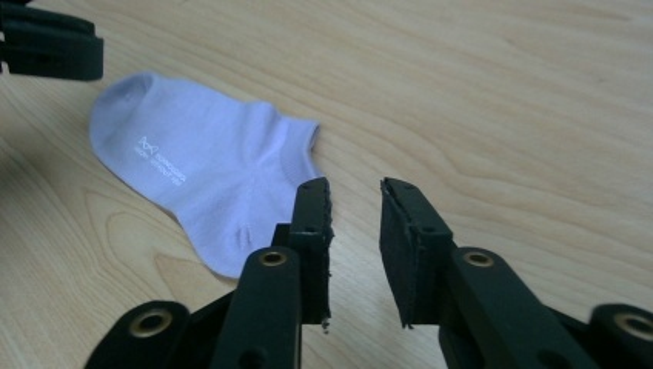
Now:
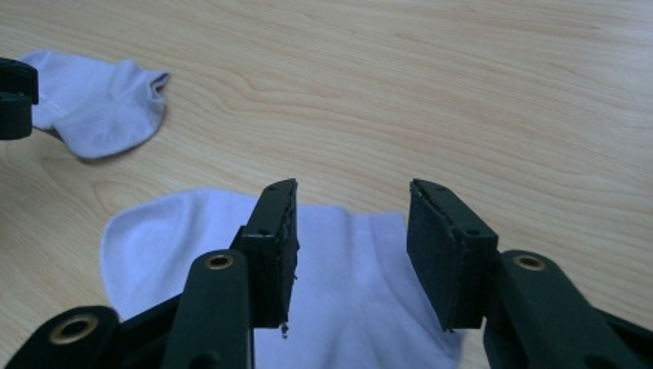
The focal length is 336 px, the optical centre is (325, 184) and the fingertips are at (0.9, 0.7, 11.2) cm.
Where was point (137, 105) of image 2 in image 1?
[286, 181]
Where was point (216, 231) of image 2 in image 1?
out of view
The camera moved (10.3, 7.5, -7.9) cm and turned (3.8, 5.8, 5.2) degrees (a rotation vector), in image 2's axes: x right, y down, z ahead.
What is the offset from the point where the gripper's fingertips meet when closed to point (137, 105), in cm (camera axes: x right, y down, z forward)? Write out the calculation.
Match in image 1: (286, 181)
Lens distortion: small
Corrected for the turn = (286, 181) rotated by (-3.8, -5.8, -5.2) degrees = (252, 209)
Shift in x = 252 - 137 = 115 px
Pixels from centre = 252 - 325 = -73 px
Depth = (focal length * move right - pixels from centre * move ahead) / shift = (336 * 10.3 - (-73) * (-7.9)) / 115 = (3460.8 - 576.7) / 115 = 2884.1 / 115 = 25.1 cm
Right of the camera = (x - centre x) * depth / focal length = (137 - 325) * 25.1 / 336 = -14.0 cm
Down from the camera = (y - centre y) * depth / focal length = (105 - 184) * 25.1 / 336 = -5.9 cm
From the fingertips = (right, down, depth) - fingertips = (-14.0, -5.9, 25.1) - (0.9, 0.7, 11.2) = (-14.9, -6.6, 13.9) cm
Between the fingers? no
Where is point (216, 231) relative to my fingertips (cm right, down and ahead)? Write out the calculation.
Match in image 1: out of view, so can't triangulate
Estimated depth ≈ 18.1 cm
Right of the camera = (x - centre x) * depth / focal length = (216 - 325) * 18.1 / 336 = -5.9 cm
Down from the camera = (y - centre y) * depth / focal length = (231 - 184) * 18.1 / 336 = 2.5 cm
From the fingertips = (right, down, depth) - fingertips = (-5.9, 2.5, 18.1) - (0.9, 0.7, 11.2) = (-6.8, 1.8, 6.9) cm
Between the fingers? no
